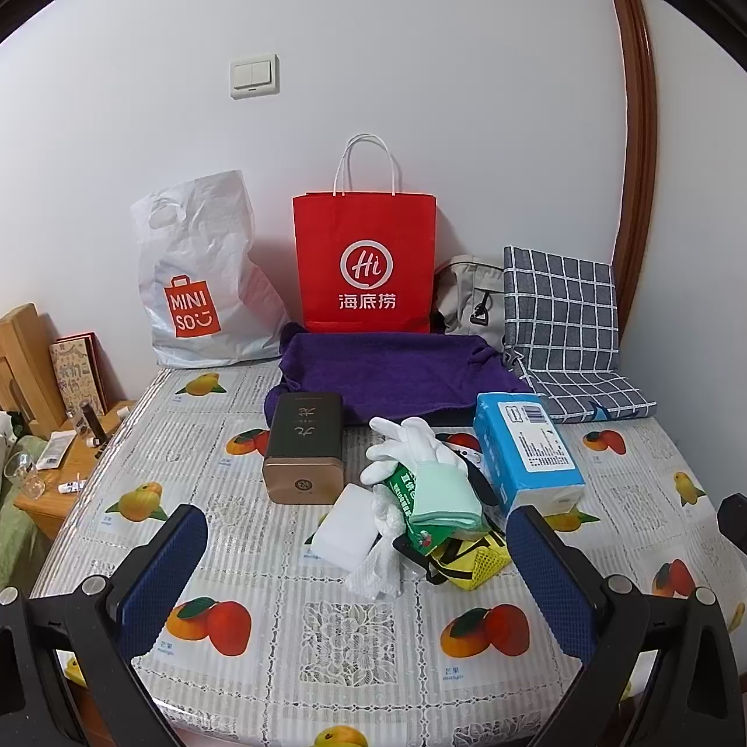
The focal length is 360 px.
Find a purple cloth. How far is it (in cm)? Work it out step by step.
Location: (391, 375)
Opposite edges: (282, 373), (514, 376)
Size in the image = sqrt((514 - 282)^2 + (376 - 373)^2) = 232 px
Actual size: about 35.2 cm
Distance from the camera = focal length * actual size / size in the image = 360 * 35.2 / 232 = 54.6 cm
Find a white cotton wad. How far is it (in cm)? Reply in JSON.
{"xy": [345, 536], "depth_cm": 30.2}
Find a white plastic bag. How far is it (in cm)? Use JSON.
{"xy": [212, 306], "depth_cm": 49.7}
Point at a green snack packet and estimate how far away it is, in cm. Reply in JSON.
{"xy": [426, 538], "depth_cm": 29.3}
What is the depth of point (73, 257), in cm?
58.5
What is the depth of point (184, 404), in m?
0.511
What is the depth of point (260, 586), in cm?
29.2
